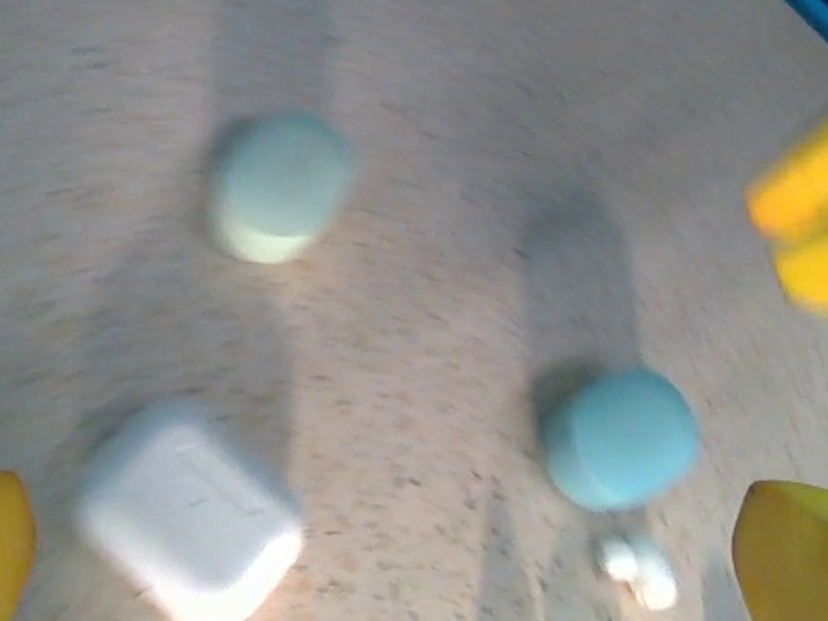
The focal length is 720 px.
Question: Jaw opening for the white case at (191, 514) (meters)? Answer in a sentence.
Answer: The real-world width of the white case at (191, 514) is close to 0.060 meters.

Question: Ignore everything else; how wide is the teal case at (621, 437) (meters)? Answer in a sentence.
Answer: The teal case at (621, 437) measures 0.058 meters across.

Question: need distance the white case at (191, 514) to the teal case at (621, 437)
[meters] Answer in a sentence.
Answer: Measured point to point, the white case at (191, 514) and the teal case at (621, 437) are 0.145 meters apart.

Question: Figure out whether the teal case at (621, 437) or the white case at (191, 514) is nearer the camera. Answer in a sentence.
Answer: Comparing the white case at (191, 514) with the teal case at (621, 437), the nearer to the camera is the white case.

